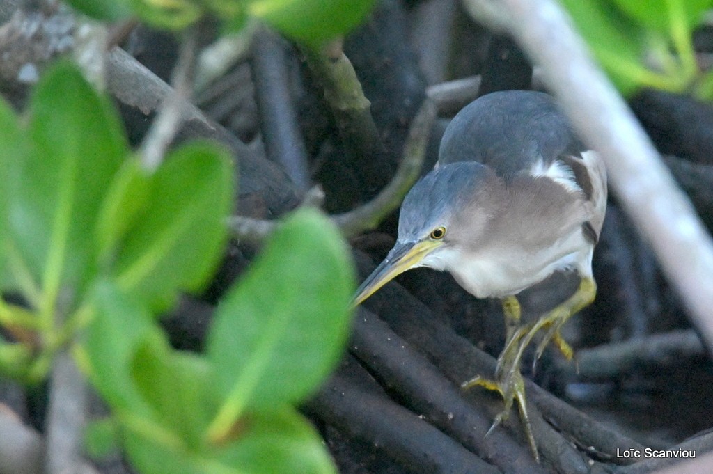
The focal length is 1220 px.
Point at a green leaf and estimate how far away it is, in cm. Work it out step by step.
Position in the image: (63, 179)
Opposite edges: (46, 307), (73, 66)
Apparent size = √((73 - 46)² + (307 - 66)²) = 243 px
Physical size ≈ 10.7 cm
Depth = focal length × physical size / apparent size = 1220 × 10.7 / 243 = 53.7 cm
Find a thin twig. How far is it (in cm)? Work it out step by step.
Position in the image: (372, 207)
Opposite edges: (243, 241), (424, 155)
Apparent size = √((424 - 243)² + (241 - 155)²) = 200 px
Physical size ≈ 10.0 cm
Depth = focal length × physical size / apparent size = 1220 × 10.0 / 200 = 61.0 cm
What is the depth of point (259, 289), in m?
0.52
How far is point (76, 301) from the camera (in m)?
0.54
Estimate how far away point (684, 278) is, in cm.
50.5
